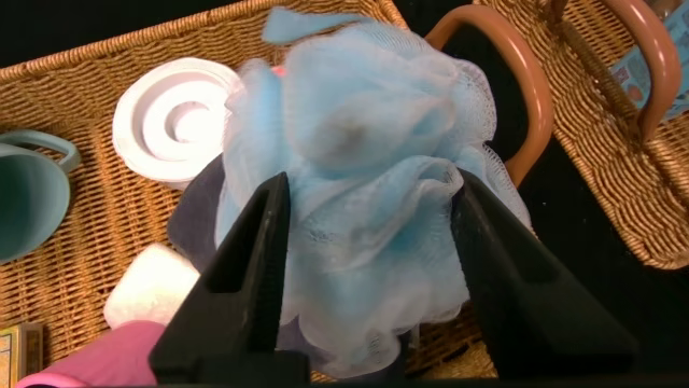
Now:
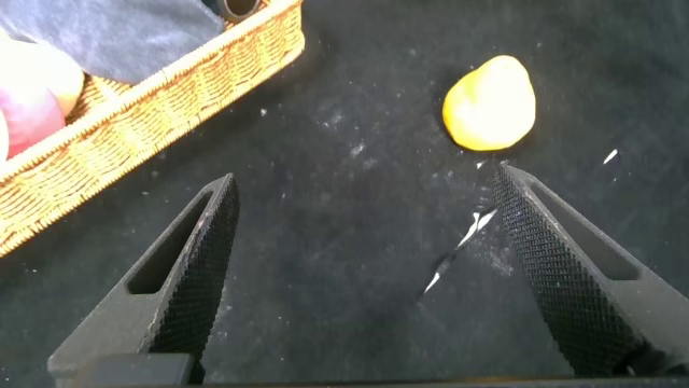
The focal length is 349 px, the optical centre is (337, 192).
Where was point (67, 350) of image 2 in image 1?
on the gripper
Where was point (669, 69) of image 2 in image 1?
out of view
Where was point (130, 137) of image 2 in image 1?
out of view
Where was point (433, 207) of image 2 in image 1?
out of view
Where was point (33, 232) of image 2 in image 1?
out of view
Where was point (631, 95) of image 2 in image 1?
out of view
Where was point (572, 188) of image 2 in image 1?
out of view
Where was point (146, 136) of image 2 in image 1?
out of view
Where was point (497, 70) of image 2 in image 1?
out of view
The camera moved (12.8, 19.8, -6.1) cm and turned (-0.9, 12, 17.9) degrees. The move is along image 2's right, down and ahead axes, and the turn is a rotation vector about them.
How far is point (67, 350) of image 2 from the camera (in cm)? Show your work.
In image 1: it moves with the camera, so can't triangulate
Estimated depth ≈ 6.5 cm
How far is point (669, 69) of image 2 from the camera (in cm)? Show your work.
In image 1: out of view, so can't triangulate
Estimated depth ≈ 36.2 cm
